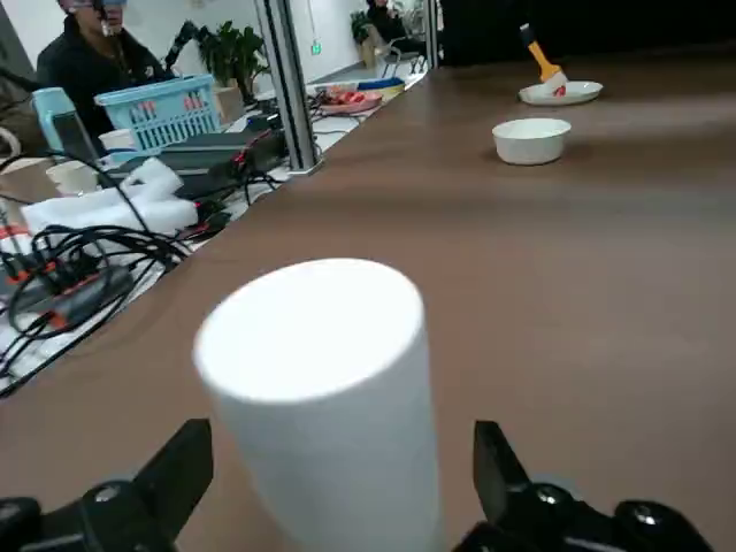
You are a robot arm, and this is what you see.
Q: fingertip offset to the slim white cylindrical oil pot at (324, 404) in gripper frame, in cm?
left: 0.1, up: 3.2, back: 5.6
